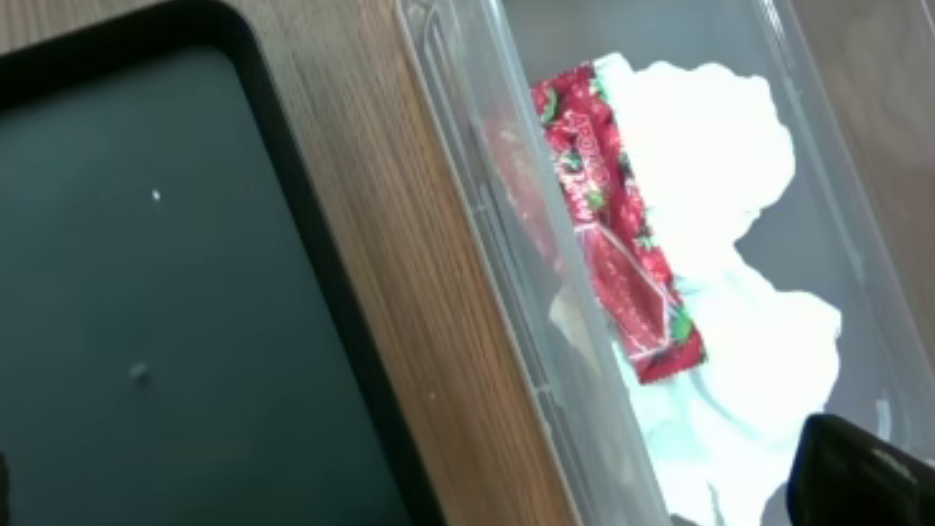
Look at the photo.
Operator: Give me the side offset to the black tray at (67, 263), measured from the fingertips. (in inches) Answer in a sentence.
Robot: The side offset from the fingertips to the black tray works out to 5.5 in to the left.
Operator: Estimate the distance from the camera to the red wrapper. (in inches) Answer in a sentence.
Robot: The red wrapper is at a depth of 13.6 in.
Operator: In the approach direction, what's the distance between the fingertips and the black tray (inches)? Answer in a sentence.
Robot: The approach-axis offset between the TCP and the black tray is 8.8 in.
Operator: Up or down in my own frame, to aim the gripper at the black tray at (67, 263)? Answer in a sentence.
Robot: For pointing at the black tray at (67, 263), the required vertical shift in gripper coordinates is down.
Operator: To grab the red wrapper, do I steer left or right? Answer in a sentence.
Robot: From the hand's current position, the red wrapper is to the right.
